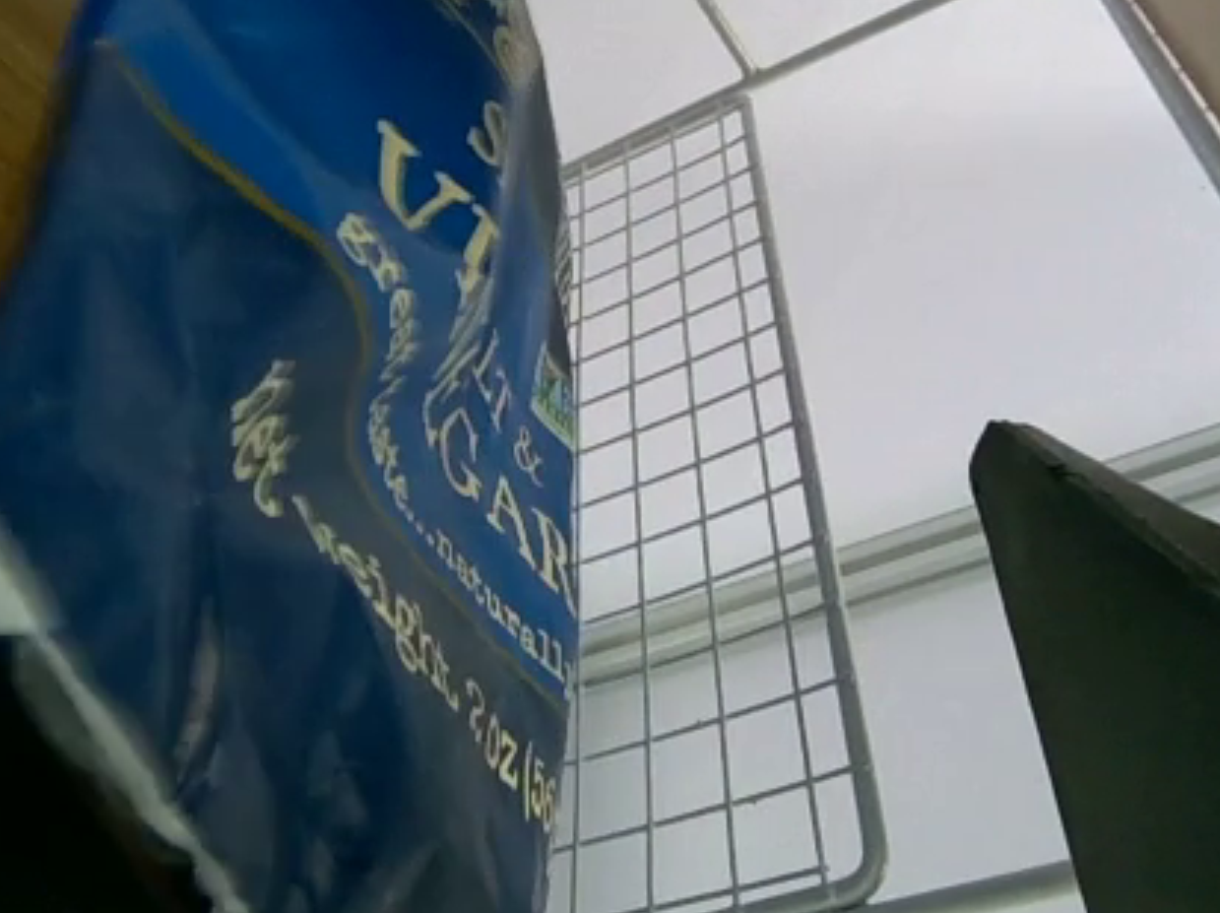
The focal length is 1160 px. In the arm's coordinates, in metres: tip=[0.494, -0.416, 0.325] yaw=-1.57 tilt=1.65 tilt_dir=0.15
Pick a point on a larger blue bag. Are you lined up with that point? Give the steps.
Larger blue bag: at (279, 98)
Spot straight below the gripper: (651, 464)
Gap right in the image ~ -0.067 m
Gap up in the image ~ -0.012 m (as if seen from straight overhead; perspective puts the point's pixel above the landing spot)
Image right, in the arm's axes = (cos(yaw), sin(yaw)) = (cos(-1.57), sin(-1.57)) = (0.001, -1.000)
Image up, in the arm's axes = (-sin(yaw), cos(yaw)) = (1.000, 0.001)
Move = gap right * image right + gap up * image up = -0.067 * (0.001, -1.000) + (-0.012) * (1.000, 0.001) = (-0.012, 0.067) m
New position = tip + move = (0.494, -0.416) + (-0.012, 0.067) = (0.482, -0.349) m
Distance to move = sqrt((-0.012)**2 + 0.067**2) = 0.068 m
Lined up (within 0.02 m)? 0.068 >= 0.02, so no
